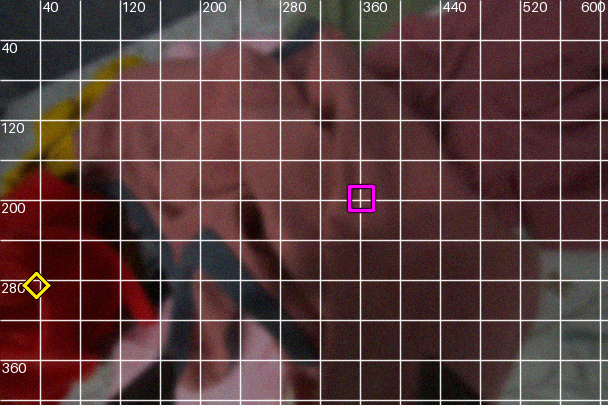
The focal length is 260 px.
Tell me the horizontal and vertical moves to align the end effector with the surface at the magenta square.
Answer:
right 3.2 cm; up 4.1 cm
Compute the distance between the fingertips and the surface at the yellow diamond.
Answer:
approx. 18.8 cm
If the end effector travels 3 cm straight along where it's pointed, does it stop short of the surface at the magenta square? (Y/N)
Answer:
Y
